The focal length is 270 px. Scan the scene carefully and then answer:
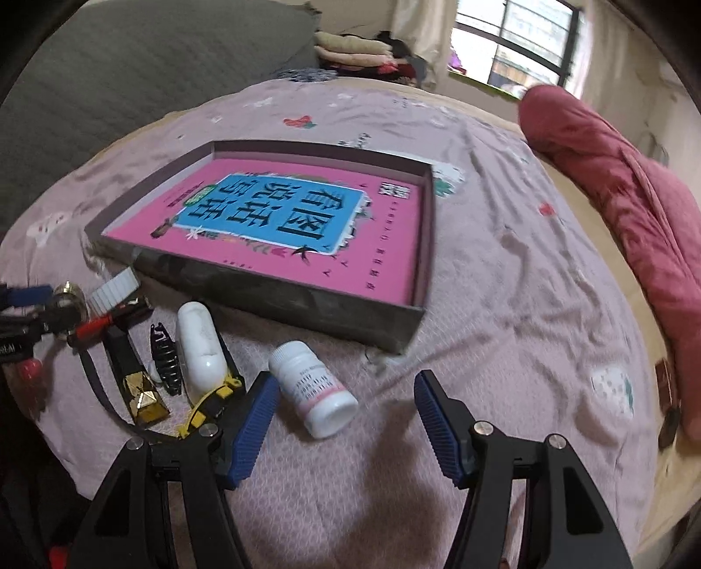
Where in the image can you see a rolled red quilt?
(635,210)

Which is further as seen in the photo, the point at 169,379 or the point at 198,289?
the point at 198,289

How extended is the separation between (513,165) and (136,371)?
654 mm

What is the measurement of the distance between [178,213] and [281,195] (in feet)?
0.352

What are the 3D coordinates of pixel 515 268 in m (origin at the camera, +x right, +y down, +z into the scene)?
(0.161, -0.036, 0.220)

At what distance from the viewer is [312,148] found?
11.25 inches

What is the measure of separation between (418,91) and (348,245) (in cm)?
152.6

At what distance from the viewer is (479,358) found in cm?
15.2

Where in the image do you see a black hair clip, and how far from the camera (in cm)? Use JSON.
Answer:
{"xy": [167, 359], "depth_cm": 13.2}

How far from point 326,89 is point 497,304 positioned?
2.969 ft

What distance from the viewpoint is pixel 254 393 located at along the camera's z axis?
3.79 inches

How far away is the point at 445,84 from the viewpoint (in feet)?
5.972

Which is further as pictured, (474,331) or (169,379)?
(474,331)

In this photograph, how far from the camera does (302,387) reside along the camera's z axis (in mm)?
117

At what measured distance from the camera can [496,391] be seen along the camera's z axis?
0.137 metres

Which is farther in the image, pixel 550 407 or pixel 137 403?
pixel 550 407

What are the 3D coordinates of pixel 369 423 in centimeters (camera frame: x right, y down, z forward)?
(1.1, 6.0, 12.7)

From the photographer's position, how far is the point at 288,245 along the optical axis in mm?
194

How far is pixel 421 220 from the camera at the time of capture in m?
0.229
